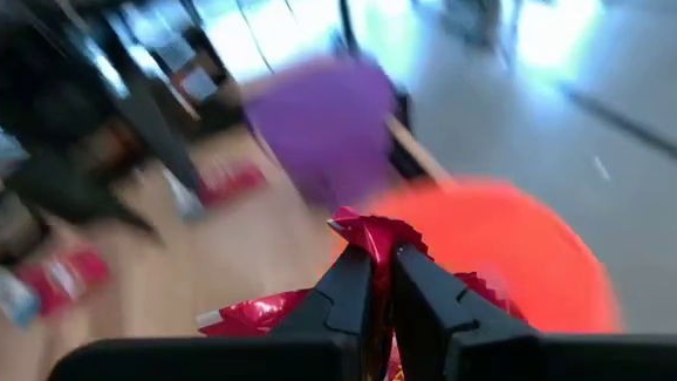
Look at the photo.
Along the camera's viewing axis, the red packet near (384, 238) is 10.1 cm out.
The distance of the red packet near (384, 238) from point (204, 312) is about 32.0 cm.
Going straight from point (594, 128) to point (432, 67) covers 96.1 cm.
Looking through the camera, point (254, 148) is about 54.3 cm away.
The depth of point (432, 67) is 226.4 cm.
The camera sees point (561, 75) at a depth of 194.4 cm.
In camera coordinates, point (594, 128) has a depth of 163.5 cm.
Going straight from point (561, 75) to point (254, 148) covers 197.3 cm.
